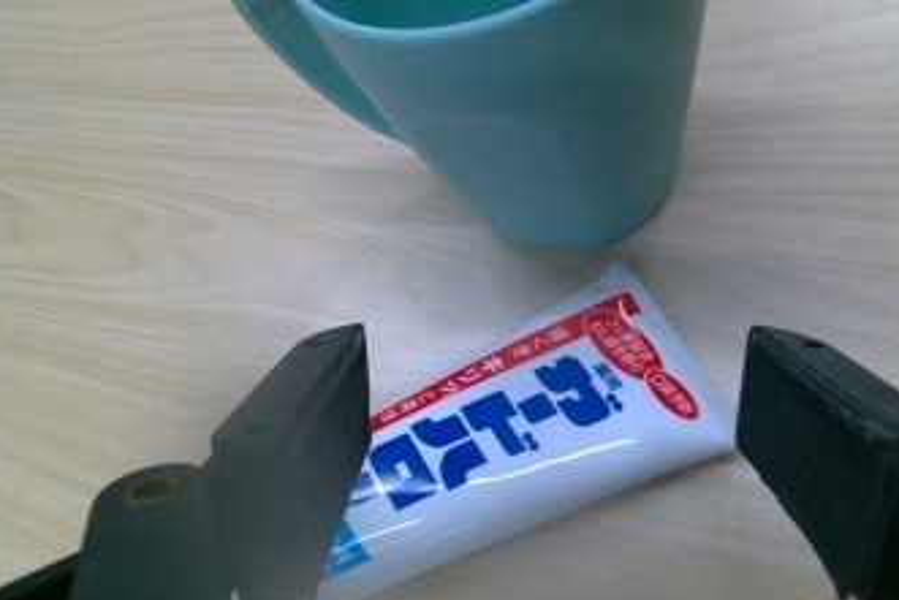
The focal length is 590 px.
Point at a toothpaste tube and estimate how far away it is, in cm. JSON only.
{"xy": [579, 411], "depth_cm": 15.0}
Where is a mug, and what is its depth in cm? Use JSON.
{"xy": [528, 90], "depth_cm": 11.0}
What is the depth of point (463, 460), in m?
0.15
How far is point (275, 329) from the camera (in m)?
0.21
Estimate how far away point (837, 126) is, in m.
0.18
